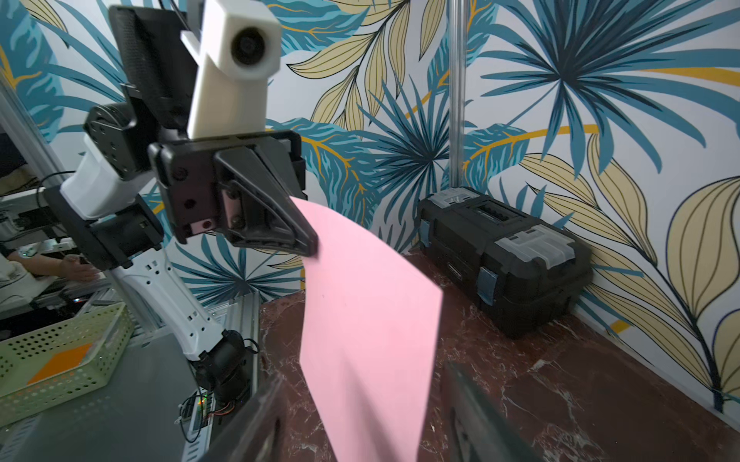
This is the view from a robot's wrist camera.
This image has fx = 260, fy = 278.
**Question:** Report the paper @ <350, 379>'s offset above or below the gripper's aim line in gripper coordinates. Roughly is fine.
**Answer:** 0.03 m down

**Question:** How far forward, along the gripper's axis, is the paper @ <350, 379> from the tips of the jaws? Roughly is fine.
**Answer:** About 0.02 m

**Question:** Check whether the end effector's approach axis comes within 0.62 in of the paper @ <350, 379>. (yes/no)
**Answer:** No

